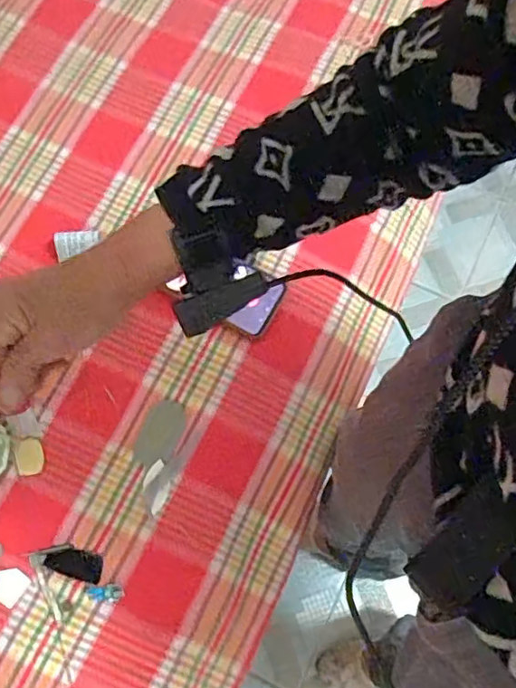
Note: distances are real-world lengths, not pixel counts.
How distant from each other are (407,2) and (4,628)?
95.1 cm

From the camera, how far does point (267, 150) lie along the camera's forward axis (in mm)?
387

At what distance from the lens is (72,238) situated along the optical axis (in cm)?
66.2

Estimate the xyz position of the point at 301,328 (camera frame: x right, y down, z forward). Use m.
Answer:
(0.044, -0.014, 0.694)

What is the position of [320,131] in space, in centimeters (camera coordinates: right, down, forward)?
(3.6, -12.7, 38.3)

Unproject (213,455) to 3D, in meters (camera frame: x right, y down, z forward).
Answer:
(-0.051, 0.121, 0.635)

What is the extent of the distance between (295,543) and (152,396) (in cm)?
22.4

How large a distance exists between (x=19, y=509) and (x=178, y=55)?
2.013 ft

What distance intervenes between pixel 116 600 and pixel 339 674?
73.8 centimetres

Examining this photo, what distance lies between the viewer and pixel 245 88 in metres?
0.813

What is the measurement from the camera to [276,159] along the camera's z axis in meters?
0.387

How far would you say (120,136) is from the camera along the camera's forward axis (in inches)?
30.85

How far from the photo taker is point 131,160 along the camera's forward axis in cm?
75.0

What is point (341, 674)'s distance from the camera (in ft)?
3.699

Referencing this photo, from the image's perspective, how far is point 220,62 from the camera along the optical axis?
816 millimetres

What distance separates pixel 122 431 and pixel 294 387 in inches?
7.71

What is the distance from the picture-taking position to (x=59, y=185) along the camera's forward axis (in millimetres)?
718

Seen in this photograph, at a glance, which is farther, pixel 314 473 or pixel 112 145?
pixel 112 145

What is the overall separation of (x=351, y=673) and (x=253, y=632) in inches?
24.81

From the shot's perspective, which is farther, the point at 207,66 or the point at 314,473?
the point at 207,66
